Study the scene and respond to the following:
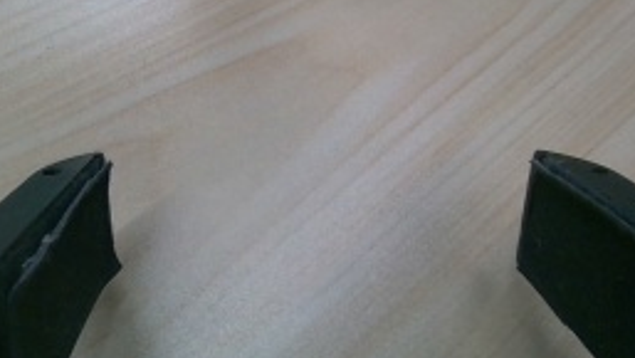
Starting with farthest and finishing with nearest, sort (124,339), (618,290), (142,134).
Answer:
(142,134) → (124,339) → (618,290)

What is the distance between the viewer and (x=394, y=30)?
0.145 metres

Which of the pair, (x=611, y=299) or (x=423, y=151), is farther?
(x=423, y=151)

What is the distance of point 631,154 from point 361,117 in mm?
65

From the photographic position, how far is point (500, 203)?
12.6 cm

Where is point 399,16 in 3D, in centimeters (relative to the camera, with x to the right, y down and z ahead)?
(2.2, -4.5, 14.8)

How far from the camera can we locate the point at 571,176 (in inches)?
3.43

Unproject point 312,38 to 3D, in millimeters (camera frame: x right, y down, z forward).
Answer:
(-2, -37, 141)

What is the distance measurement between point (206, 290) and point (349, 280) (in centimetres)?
2.9

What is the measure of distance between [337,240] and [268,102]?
3.8cm

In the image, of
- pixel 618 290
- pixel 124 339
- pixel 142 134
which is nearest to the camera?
pixel 618 290

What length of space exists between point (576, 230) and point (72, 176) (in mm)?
77

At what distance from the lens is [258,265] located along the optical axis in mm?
112

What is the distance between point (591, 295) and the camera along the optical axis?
8.3 centimetres

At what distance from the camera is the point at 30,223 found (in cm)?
6.8

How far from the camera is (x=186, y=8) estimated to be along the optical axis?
0.460 feet

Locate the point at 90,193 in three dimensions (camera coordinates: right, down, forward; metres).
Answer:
(-0.036, 0.002, 0.081)

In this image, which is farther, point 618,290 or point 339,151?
point 339,151

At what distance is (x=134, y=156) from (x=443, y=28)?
0.291 feet

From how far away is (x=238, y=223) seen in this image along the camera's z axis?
0.116m

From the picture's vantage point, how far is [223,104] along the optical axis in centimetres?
12.9

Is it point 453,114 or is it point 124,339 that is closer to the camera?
point 124,339

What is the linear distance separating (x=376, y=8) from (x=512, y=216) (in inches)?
2.59
